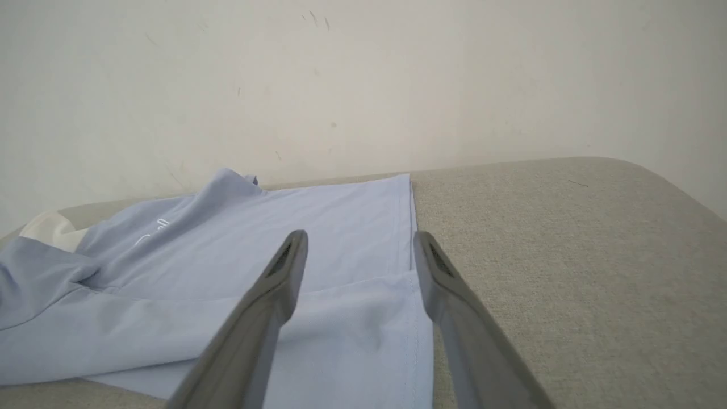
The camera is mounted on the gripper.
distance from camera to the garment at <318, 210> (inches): 13.7
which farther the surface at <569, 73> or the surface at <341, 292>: surface at <569, 73>
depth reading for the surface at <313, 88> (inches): 19.1
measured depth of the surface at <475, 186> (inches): 13.9
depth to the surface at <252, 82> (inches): 19.3
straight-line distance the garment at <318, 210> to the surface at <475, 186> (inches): 7.9
